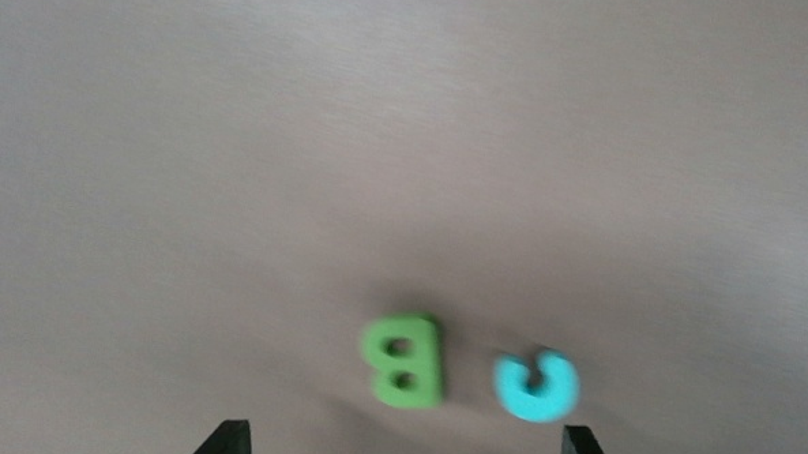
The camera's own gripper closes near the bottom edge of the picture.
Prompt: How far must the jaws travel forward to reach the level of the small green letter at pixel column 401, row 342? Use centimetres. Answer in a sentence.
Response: Ignoring sideways offset, the small green letter at pixel column 401, row 342 is ahead of the fingertips along the tool axis by 1.8 centimetres.

